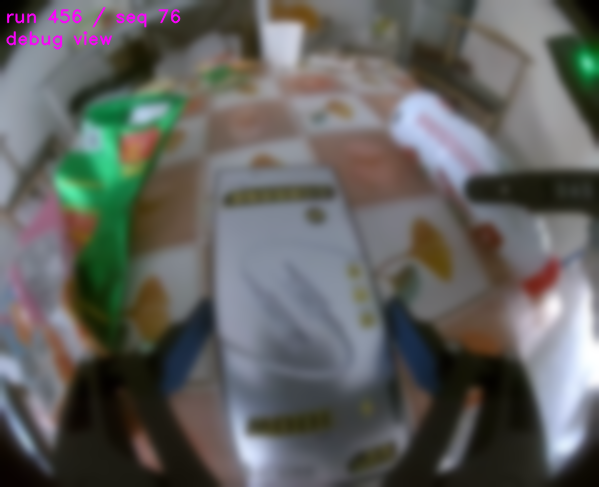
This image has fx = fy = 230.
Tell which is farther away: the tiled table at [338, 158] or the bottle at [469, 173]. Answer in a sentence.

Between the tiled table at [338, 158] and the bottle at [469, 173], the more distant from the lens is the tiled table.

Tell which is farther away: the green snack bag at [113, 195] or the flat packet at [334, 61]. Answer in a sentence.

Between the flat packet at [334, 61] and the green snack bag at [113, 195], the one that lies farther from the camera is the flat packet.

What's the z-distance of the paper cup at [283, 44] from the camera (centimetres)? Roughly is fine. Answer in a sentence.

The paper cup at [283, 44] sits 29 centimetres from the camera.

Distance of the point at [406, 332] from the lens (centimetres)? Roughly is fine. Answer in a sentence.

In camera coordinates, the point at [406, 332] has a depth of 8 centimetres.

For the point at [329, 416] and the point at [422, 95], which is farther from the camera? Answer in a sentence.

Between the point at [329, 416] and the point at [422, 95], the object deeper in the scene is the point at [422, 95].

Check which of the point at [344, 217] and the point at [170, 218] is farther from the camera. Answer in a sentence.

Between the point at [344, 217] and the point at [170, 218], the object deeper in the scene is the point at [170, 218].

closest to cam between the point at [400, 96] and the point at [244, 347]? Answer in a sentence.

Between the point at [244, 347] and the point at [400, 96], the nearer to the camera turns out to be the point at [244, 347].

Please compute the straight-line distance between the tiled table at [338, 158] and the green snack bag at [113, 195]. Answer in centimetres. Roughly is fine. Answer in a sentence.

The distance from the tiled table at [338, 158] to the green snack bag at [113, 195] is 22 centimetres.

